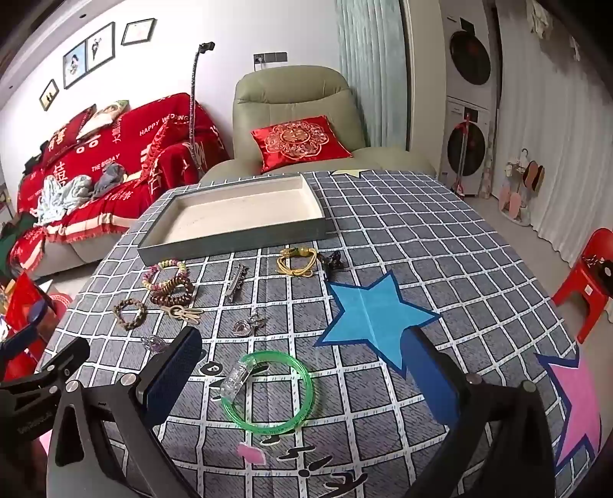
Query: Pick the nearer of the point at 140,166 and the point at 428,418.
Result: point at 428,418
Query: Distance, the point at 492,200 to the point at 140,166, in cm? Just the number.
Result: 311.7
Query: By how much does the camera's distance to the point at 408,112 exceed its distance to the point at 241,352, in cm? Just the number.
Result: 81.5
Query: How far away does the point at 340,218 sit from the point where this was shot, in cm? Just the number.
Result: 38.8
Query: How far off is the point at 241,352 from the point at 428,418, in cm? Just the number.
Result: 17.7
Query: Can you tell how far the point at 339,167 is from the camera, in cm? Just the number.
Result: 87.0
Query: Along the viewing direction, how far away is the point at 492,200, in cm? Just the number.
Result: 174.6
